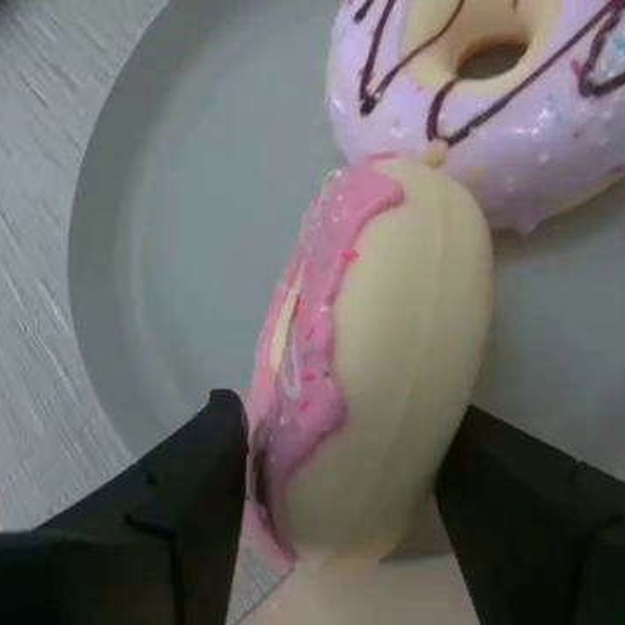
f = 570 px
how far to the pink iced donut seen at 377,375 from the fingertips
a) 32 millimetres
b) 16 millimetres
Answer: a
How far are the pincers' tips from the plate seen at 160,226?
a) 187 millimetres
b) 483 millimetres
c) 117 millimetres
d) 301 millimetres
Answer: c
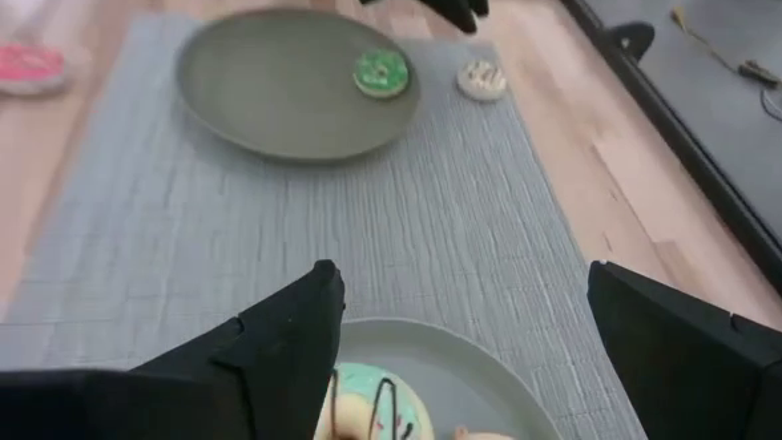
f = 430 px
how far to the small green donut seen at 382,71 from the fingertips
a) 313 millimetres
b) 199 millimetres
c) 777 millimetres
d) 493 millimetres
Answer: a
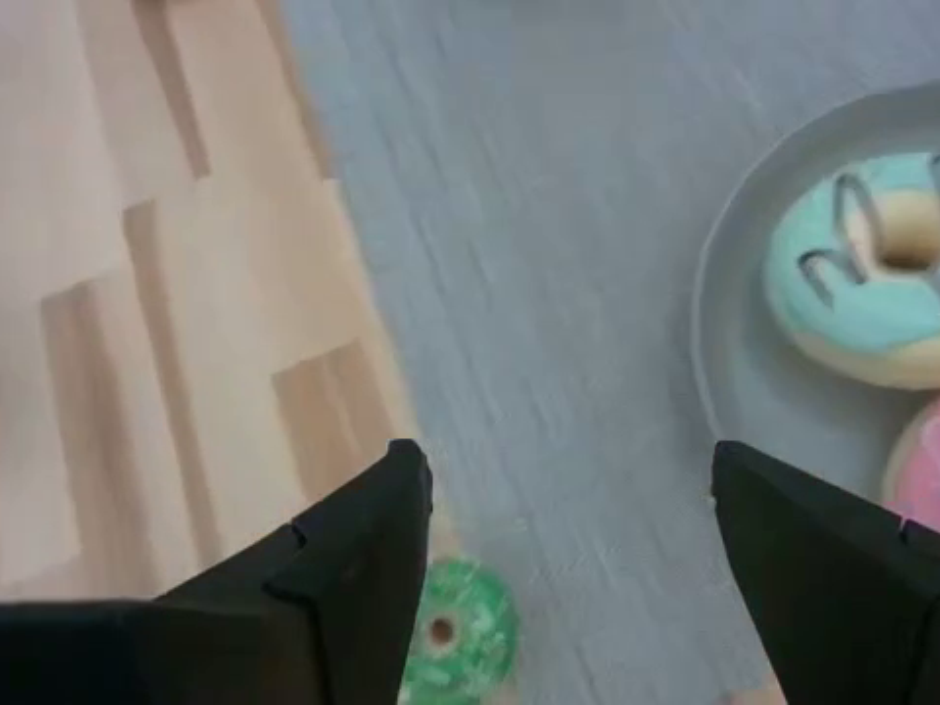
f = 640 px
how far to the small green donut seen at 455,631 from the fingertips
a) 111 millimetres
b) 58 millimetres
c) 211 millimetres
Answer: a
